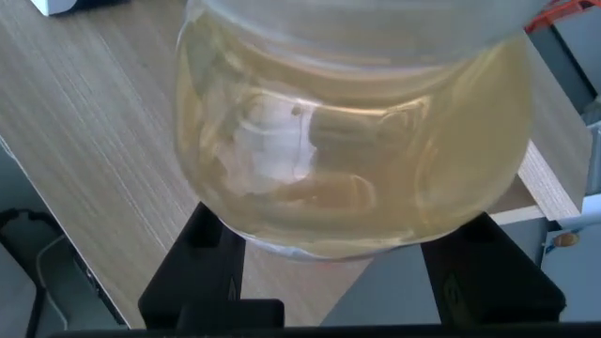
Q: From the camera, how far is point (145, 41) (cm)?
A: 40.4 centimetres
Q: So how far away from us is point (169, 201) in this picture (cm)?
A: 35.7 centimetres
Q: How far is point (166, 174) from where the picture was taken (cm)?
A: 36.5 centimetres
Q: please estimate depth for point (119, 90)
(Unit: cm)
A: 36.5 centimetres
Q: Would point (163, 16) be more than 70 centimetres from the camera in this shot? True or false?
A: False
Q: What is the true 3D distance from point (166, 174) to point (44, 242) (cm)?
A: 71.0 centimetres
